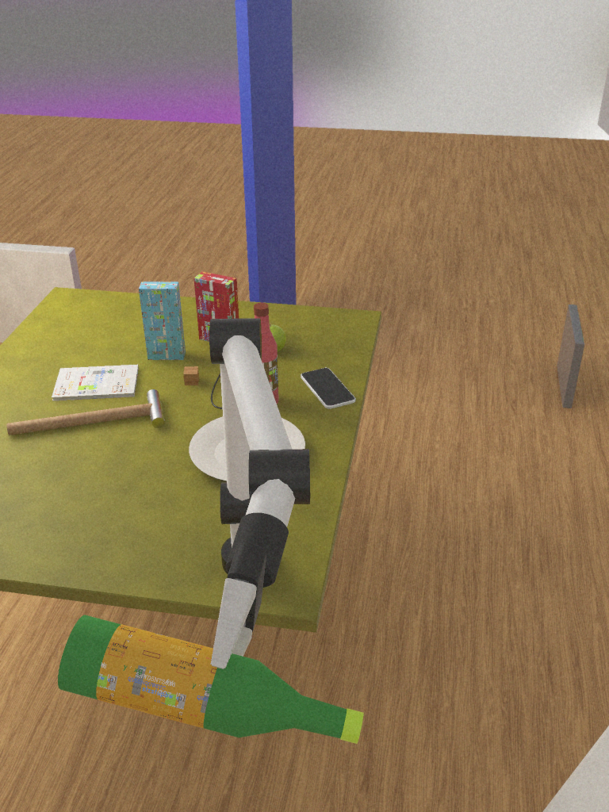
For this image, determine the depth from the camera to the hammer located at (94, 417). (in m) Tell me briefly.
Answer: 1.76 m.
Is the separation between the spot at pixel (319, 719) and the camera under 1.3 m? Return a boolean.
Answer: true
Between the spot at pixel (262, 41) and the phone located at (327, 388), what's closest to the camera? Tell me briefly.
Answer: The phone located at (327, 388), by the look of it.
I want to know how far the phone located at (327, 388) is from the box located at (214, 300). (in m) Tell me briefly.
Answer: Best guess: 0.36 m.
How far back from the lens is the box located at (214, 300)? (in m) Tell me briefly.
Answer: Estimated at 1.98 m.
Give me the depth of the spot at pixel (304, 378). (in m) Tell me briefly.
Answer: It's about 1.90 m away.
